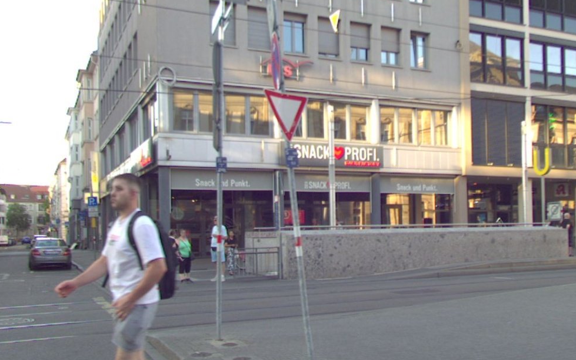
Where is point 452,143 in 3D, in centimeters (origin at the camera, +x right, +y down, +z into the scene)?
(829, -174, 2958)

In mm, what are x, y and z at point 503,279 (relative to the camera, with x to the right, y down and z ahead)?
(6355, 2842, 16991)

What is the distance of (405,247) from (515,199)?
19708 mm

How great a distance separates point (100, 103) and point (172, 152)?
21621mm

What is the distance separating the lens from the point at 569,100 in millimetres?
32813

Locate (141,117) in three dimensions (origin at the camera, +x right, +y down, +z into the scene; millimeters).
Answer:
(-6902, -2837, 28201)

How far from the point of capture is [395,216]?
1348 inches

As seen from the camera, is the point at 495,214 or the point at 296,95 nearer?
the point at 296,95

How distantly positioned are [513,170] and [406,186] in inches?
248

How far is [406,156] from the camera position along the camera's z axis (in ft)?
92.4

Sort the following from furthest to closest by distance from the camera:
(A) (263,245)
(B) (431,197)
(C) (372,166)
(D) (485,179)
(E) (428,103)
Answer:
(B) (431,197) > (D) (485,179) > (E) (428,103) > (C) (372,166) > (A) (263,245)

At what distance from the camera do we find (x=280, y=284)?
55.6 ft

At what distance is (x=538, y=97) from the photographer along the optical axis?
105ft

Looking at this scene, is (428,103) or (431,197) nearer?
(428,103)

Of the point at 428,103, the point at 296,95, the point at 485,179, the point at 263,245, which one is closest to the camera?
the point at 296,95

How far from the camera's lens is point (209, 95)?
23.5 feet

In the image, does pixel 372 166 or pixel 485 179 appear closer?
pixel 372 166

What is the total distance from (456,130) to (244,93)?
25260mm

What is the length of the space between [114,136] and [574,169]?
27012mm

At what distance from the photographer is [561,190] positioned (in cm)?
3419

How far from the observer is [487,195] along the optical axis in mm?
35474

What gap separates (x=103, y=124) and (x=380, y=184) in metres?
21.7

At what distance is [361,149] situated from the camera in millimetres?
27001
